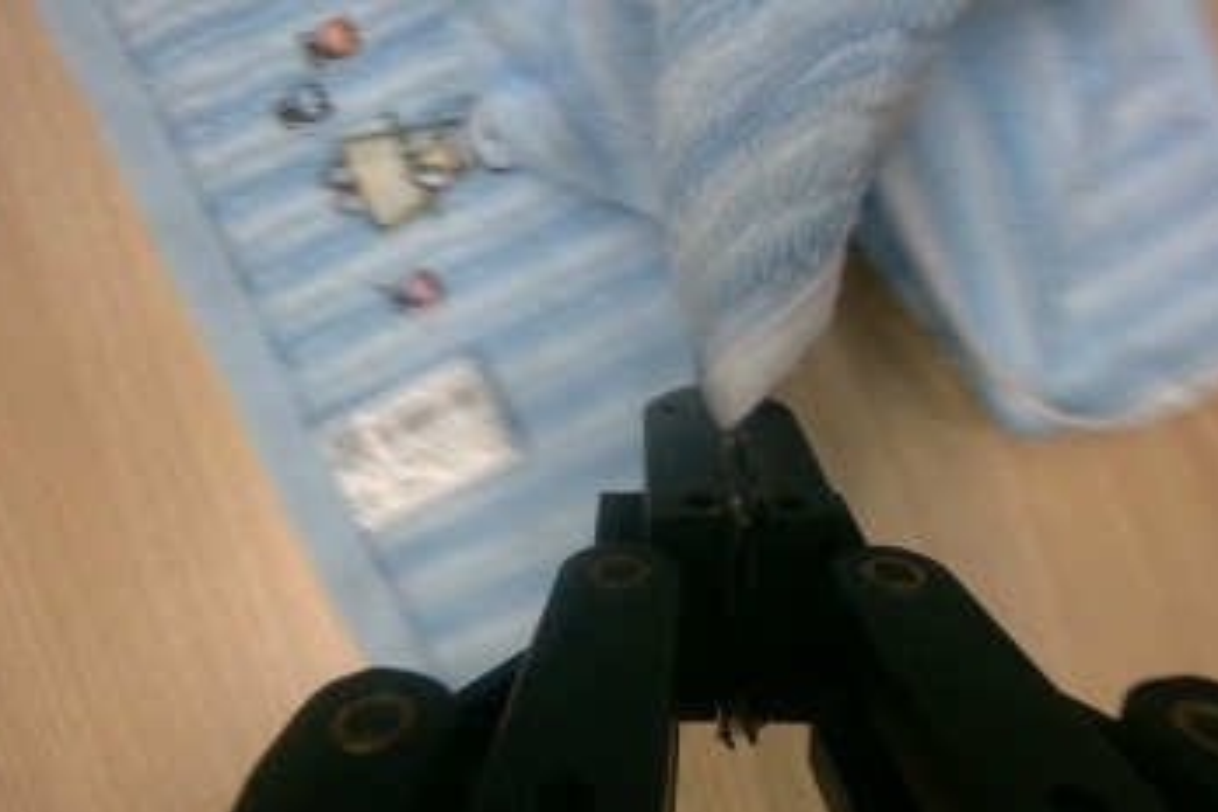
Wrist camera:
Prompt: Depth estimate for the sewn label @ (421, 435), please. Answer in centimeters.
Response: It's 17.7cm away.

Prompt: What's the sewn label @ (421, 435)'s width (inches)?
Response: Somewhere near 1.0in.

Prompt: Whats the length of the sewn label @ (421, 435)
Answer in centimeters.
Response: Approximately 4.1cm.

